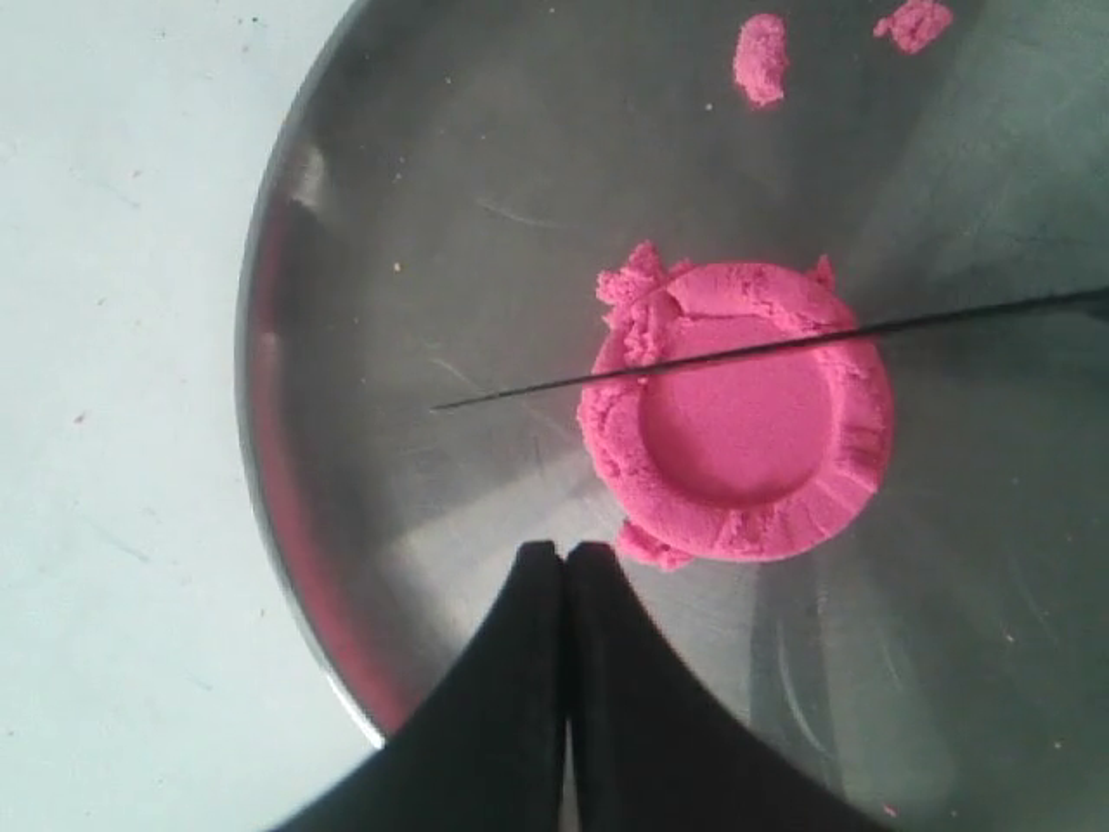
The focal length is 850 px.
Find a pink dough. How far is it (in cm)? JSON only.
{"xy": [740, 413], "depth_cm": 17.6}
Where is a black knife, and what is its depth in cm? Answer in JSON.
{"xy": [761, 347], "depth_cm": 17.6}
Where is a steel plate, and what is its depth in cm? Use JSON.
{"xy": [347, 347], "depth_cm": 21.1}
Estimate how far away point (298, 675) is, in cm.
21.5
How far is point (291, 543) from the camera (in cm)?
20.7
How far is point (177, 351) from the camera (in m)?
0.225
